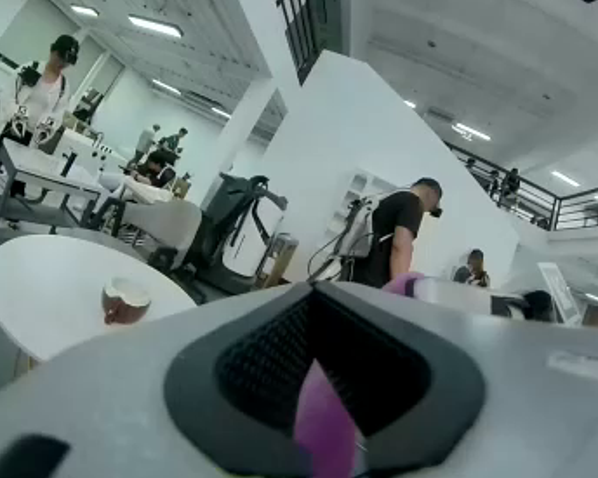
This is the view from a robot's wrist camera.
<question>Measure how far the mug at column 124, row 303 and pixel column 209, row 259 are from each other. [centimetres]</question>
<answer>156.8 cm</answer>
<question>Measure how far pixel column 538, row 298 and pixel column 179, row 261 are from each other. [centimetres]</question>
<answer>138.5 cm</answer>
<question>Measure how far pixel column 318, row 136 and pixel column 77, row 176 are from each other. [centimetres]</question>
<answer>321.1 cm</answer>
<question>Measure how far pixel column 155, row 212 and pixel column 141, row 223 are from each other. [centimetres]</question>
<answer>10.1 cm</answer>
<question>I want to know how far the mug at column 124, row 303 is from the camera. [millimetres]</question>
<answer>498 mm</answer>
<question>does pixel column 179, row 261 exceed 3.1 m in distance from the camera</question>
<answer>no</answer>
